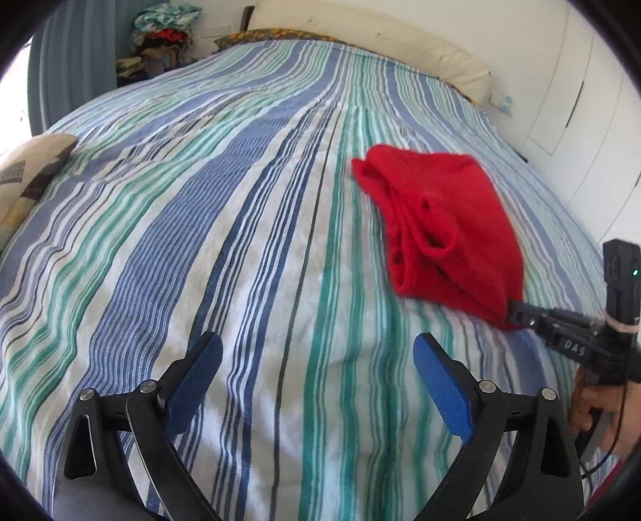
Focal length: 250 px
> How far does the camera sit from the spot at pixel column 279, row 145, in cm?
about 27.9cm
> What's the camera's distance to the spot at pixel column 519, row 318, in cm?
about 16.1cm
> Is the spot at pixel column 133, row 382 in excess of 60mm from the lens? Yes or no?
yes
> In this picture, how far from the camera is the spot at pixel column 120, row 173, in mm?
about 203mm
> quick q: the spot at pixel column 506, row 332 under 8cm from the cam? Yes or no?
no
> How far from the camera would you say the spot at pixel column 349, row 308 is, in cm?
about 15.1cm
